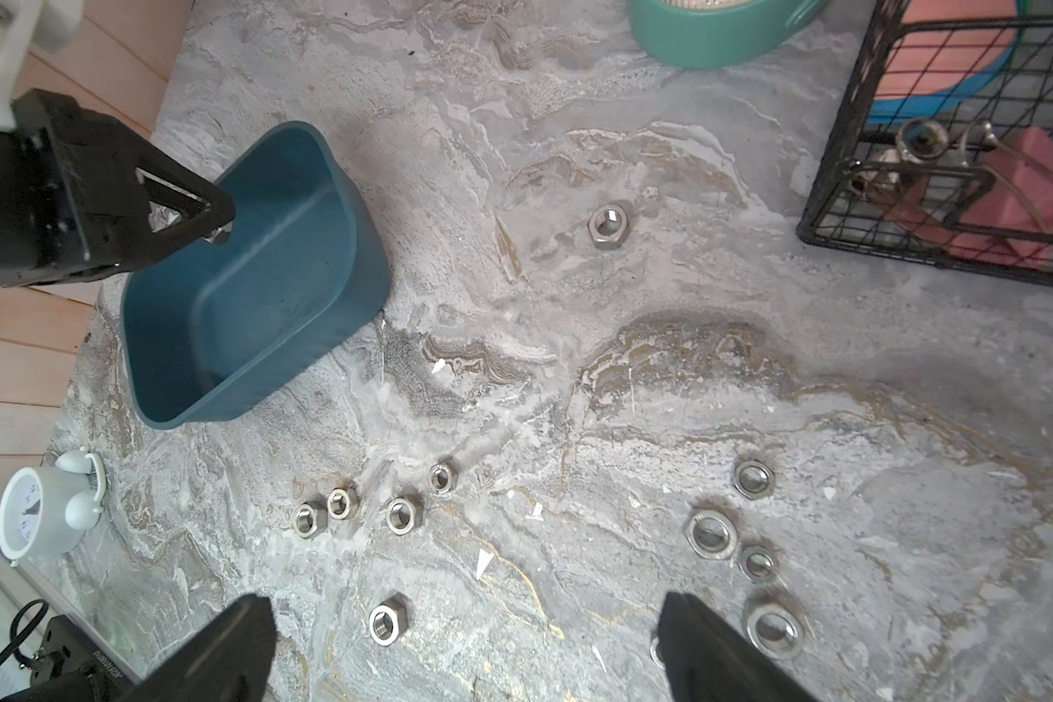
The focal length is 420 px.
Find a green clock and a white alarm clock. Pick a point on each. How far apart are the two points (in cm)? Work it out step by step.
Green clock: pixel (708, 40), depth ≈ 26.3 cm
White alarm clock: pixel (41, 510), depth ≈ 42.8 cm
Gap in the image plane ≈ 66.5 cm
Depth gap = 42.8 − 26.3 = 16.5 cm
Total distance = √(gap in the image plane² + depth gap²) = √(66.5² + 16.5²) = 68.5 cm
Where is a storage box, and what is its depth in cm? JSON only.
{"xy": [255, 308], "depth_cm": 40.8}
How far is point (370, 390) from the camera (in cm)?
34.5
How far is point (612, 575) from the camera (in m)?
0.26
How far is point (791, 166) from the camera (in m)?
0.25
